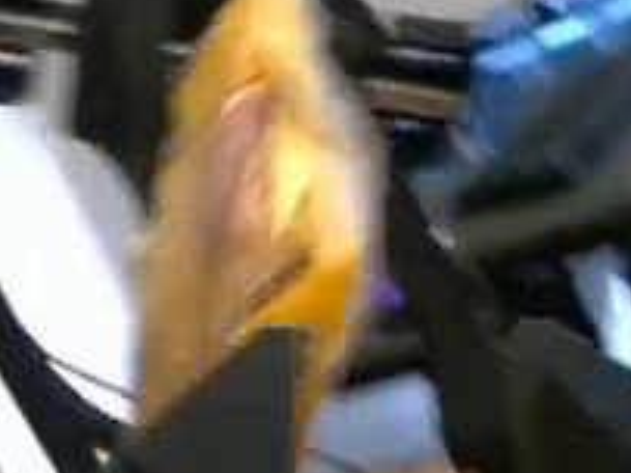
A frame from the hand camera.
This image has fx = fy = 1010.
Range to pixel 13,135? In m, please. Measured from the camera, pixel 13,135 is 3.859 metres away.
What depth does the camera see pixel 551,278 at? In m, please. Pixel 551,278 appears at a camera distance of 1.041 metres.
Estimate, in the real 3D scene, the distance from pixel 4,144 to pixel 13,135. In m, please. Measured in 3D, the distance from pixel 4,144 to pixel 13,135 is 0.067 metres.
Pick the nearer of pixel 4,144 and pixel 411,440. Looking at pixel 4,144 and pixel 411,440, what sits nearer the lens is pixel 411,440.
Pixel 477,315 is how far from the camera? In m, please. The distance between the lens and pixel 477,315 is 0.722 metres.
